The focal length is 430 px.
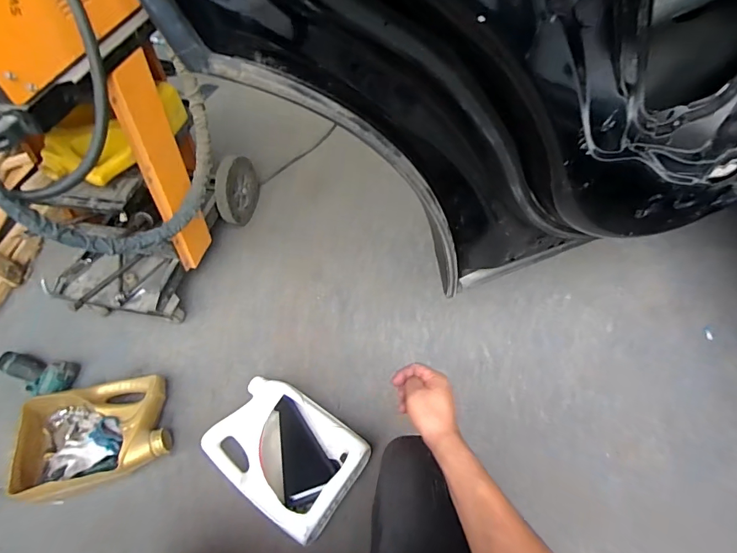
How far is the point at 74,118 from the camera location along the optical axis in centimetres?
87.8

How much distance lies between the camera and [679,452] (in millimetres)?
887

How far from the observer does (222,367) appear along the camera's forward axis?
103.2cm

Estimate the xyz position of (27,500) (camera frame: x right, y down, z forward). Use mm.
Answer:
(-703, 461, 862)

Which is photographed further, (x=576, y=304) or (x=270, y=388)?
(x=576, y=304)

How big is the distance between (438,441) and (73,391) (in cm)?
87.3

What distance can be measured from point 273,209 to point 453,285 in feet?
2.72

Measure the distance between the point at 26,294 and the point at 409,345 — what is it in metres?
1.08

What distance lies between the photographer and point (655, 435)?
897 mm

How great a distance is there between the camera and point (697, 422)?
93.2cm

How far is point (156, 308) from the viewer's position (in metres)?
1.04

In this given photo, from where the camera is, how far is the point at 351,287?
3.830 feet

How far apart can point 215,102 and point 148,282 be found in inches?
22.69

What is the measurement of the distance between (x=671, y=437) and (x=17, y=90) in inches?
53.08

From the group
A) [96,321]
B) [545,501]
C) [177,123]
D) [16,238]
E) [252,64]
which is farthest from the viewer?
[16,238]

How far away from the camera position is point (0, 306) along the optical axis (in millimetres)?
1168

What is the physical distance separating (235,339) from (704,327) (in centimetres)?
113.4

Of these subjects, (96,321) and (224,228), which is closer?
(96,321)

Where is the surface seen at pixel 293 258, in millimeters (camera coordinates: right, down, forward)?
(-218, -53, 1227)

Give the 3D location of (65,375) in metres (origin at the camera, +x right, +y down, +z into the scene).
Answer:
(-0.729, 0.238, 1.009)

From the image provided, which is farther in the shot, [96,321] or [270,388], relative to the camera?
[96,321]

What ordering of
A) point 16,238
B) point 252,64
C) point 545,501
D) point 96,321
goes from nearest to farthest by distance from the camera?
point 252,64, point 545,501, point 96,321, point 16,238

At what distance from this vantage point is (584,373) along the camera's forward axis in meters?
0.99
